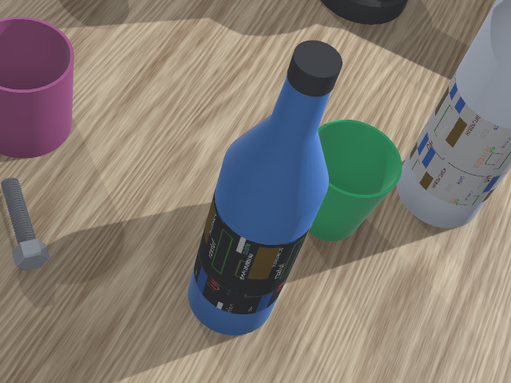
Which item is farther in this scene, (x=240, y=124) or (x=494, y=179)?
(x=240, y=124)

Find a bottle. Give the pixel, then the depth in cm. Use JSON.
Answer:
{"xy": [265, 200], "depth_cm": 56.6}

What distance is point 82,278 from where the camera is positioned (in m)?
0.724

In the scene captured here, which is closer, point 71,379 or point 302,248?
point 71,379

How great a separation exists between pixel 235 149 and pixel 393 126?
35.6 cm

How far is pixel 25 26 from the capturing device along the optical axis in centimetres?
76.3

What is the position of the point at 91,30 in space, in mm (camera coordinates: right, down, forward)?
(-172, -169, 889)

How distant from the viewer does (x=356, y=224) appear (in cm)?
77.3

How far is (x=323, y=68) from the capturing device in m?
0.498

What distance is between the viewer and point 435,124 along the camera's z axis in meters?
0.763

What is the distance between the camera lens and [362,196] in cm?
71.6

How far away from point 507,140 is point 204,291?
0.285 meters

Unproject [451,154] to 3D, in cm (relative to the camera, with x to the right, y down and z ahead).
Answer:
(17.4, -3.3, 75.4)

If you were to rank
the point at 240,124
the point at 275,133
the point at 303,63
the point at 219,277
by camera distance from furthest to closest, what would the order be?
the point at 240,124 > the point at 219,277 > the point at 275,133 > the point at 303,63

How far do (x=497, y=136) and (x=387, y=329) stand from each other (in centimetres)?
19.4

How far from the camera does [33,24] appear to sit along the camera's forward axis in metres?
0.760

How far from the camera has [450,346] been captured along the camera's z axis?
75.7 cm
